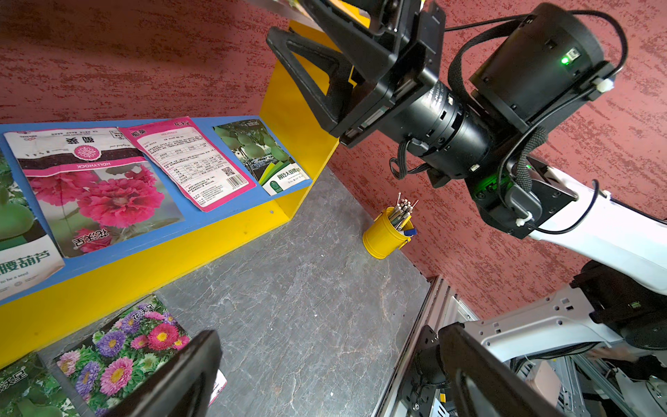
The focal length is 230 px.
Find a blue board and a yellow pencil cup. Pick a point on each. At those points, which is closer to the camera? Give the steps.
Blue board: at (87, 262), depth: about 23.3 cm
Yellow pencil cup: at (383, 239), depth: about 63.4 cm
Compare the depths: 23.3 < 63.4
Closer: blue board
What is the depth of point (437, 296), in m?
0.709
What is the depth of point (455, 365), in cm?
8.7
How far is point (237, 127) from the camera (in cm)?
47.1
